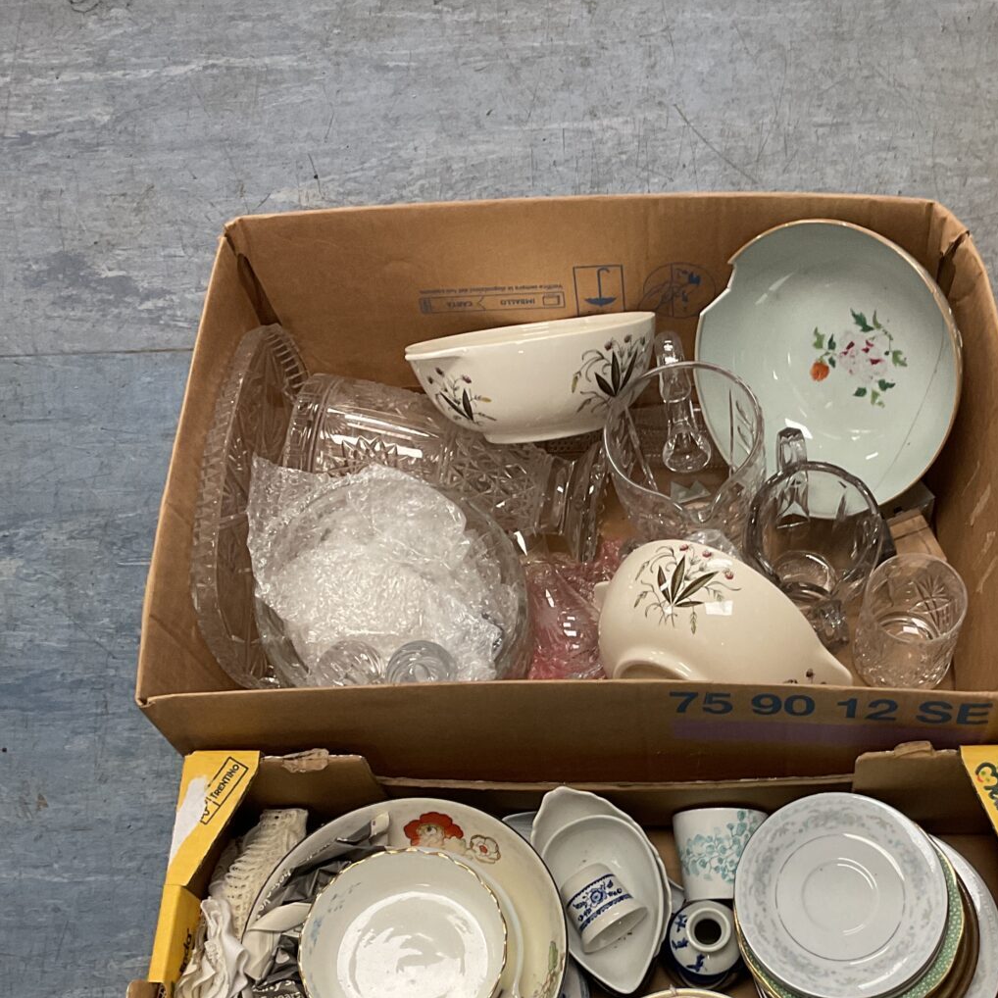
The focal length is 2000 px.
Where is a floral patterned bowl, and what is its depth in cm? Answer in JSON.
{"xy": [841, 347], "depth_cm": 136.8}
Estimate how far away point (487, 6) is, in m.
1.628
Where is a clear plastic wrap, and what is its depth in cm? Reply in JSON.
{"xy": [380, 580], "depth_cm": 126.8}
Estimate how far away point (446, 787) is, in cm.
122.6
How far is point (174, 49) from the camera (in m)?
1.616
